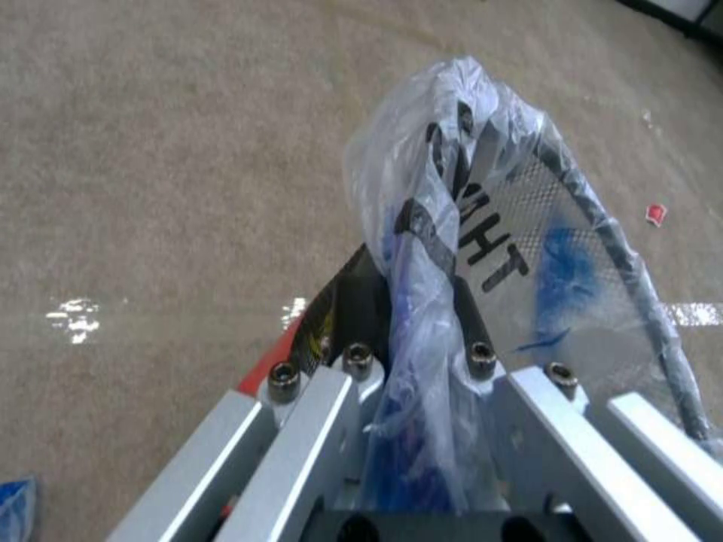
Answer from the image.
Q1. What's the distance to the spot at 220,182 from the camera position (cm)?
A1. Around 52.8 centimetres

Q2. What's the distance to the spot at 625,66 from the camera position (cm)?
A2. Around 142.1 centimetres

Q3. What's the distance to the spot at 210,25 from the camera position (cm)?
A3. Around 67.4 centimetres

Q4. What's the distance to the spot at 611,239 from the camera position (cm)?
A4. Around 17.6 centimetres

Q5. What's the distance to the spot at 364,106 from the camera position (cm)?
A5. Around 72.4 centimetres

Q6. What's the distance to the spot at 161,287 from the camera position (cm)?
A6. Around 43.4 centimetres

